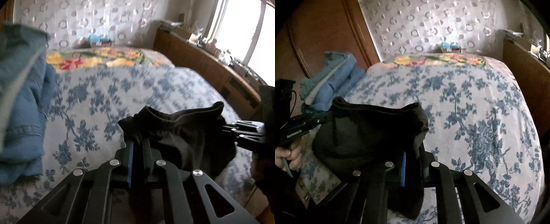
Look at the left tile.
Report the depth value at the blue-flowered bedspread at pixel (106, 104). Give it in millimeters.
227 millimeters
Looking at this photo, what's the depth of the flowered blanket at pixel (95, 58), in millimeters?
911 millimeters
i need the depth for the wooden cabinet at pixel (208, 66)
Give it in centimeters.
117.2 centimeters
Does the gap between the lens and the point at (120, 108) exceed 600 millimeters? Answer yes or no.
No
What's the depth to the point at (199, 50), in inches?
48.3 inches
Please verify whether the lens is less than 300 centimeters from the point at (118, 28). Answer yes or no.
Yes
